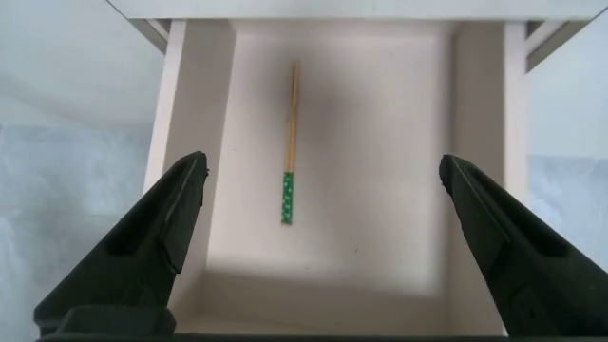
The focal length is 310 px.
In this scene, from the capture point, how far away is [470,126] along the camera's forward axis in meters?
0.363

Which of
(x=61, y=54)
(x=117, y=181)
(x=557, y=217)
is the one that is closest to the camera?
(x=61, y=54)

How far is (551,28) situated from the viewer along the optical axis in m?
0.301

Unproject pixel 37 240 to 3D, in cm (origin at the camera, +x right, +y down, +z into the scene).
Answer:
(-78.4, 21.1, 91.1)

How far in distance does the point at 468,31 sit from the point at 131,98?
20.92 inches

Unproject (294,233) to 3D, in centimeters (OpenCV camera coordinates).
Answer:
(-1.1, 8.7, 42.7)

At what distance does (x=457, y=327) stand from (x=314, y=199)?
0.227 m

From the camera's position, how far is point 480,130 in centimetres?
33.9

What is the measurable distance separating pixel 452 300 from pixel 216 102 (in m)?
0.395

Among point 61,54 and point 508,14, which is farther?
point 61,54

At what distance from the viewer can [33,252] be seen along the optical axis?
2.972 feet

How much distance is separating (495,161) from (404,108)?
0.164 metres

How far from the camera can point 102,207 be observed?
91.5 centimetres

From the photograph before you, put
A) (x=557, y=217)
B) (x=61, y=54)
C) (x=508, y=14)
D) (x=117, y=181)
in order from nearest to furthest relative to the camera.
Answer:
(x=508, y=14) < (x=61, y=54) < (x=557, y=217) < (x=117, y=181)

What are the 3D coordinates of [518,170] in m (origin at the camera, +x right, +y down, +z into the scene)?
(0.200, 0.001, 0.285)

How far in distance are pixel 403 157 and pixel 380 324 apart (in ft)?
0.730

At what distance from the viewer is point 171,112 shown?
0.324 metres

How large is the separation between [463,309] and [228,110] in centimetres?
39.4

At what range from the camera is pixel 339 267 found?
0.414 m

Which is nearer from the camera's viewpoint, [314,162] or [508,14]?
[508,14]

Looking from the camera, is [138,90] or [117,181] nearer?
[138,90]

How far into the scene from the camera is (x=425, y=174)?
42.2 cm

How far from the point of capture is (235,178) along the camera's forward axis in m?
0.447
